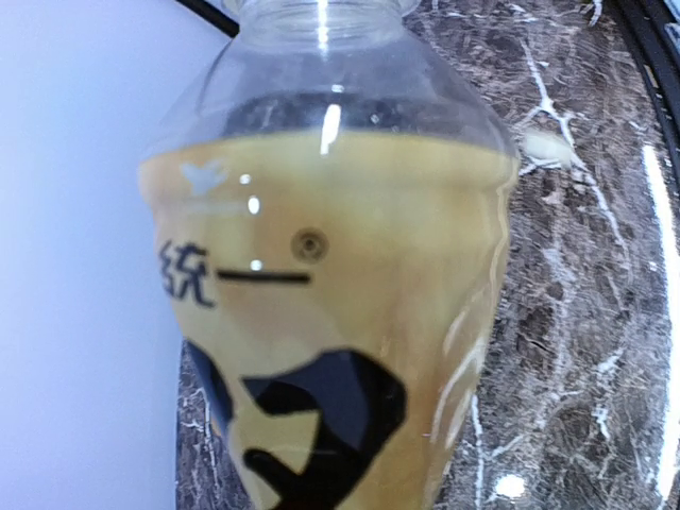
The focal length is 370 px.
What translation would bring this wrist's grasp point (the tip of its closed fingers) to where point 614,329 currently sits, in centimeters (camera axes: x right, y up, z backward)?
(22.8, -0.6, -13.8)

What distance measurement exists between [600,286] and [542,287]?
5.3 centimetres

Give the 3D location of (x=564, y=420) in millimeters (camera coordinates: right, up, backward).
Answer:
(193, -136, -238)

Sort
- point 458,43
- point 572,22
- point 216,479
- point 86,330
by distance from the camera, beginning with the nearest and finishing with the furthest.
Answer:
point 216,479
point 572,22
point 458,43
point 86,330

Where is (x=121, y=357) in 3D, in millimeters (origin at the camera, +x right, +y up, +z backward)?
(-357, -173, -535)

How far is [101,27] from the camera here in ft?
1.70

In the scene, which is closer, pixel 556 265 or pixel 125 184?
pixel 556 265

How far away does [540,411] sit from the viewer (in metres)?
0.25

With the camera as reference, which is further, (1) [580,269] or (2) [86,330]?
(2) [86,330]

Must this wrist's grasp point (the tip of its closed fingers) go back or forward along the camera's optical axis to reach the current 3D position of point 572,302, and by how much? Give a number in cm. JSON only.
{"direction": "forward", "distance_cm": 16.7}

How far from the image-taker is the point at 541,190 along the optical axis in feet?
0.97

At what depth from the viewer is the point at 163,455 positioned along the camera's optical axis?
558 millimetres

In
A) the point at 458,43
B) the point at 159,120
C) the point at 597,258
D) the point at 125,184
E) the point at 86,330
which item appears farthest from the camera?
the point at 159,120

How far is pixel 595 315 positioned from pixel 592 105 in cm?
20.2

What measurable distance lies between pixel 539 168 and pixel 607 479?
28.6 centimetres

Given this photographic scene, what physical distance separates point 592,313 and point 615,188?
11.3 centimetres

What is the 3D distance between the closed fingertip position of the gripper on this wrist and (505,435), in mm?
250

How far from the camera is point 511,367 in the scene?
0.28 metres

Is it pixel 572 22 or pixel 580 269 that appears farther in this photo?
pixel 572 22

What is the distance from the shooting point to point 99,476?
456 millimetres

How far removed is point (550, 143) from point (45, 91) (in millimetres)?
736

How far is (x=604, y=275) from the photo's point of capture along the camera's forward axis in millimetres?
246

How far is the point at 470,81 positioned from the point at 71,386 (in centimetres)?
71.3

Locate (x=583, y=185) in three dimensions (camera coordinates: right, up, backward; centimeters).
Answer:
(22.8, 6.4, -27.0)

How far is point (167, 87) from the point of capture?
0.64 metres

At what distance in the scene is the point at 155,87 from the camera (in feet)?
2.04

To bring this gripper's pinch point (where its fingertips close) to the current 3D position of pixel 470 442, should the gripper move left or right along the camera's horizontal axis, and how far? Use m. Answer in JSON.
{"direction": "right", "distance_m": 0.123}
